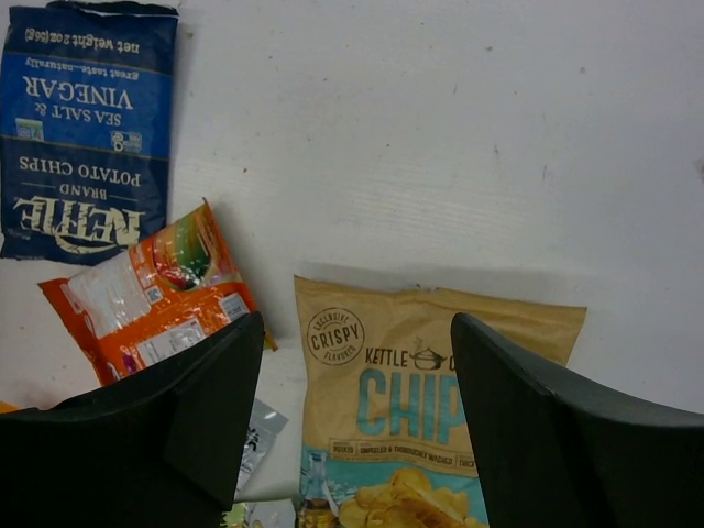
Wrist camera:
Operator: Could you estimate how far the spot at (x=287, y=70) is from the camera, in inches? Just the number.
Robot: 14.0
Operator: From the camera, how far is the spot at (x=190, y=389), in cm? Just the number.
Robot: 8.7
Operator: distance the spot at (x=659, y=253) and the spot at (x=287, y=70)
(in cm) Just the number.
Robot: 33.9
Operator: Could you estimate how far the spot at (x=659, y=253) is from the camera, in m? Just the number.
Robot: 0.348
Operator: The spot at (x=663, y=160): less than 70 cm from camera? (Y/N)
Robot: Y
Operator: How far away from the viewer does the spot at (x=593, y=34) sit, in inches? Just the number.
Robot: 13.3
